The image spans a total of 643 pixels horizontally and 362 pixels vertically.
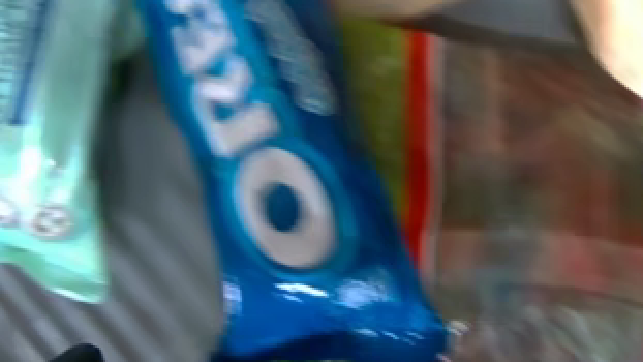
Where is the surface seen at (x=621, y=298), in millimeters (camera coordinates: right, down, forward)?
(80, 31, 174)

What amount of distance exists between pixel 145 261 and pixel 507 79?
5.62 inches

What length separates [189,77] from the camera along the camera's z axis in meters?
0.172

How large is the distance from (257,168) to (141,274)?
104 mm

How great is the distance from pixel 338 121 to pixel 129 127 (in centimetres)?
9.5

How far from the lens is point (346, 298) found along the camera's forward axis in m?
0.166

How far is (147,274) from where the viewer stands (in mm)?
251

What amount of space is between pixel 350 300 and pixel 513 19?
0.105 metres

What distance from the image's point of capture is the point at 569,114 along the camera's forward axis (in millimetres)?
191

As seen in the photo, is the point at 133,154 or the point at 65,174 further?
the point at 133,154

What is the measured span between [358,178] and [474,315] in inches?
1.95

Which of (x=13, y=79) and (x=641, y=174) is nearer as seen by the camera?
(x=641, y=174)

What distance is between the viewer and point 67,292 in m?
0.233

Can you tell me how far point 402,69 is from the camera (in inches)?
7.56

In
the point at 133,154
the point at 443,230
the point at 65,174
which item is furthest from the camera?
the point at 133,154

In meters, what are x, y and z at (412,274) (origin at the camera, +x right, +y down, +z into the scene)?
(0.023, 0.023, 0.170)

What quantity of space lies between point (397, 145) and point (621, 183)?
2.51 inches

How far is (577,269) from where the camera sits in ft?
0.584

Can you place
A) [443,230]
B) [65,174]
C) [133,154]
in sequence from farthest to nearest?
[133,154], [65,174], [443,230]

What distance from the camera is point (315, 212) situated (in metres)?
0.165

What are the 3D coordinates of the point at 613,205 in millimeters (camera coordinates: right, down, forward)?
(81, 7, 181)

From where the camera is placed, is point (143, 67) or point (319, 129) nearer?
point (319, 129)

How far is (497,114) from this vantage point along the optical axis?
7.51 inches
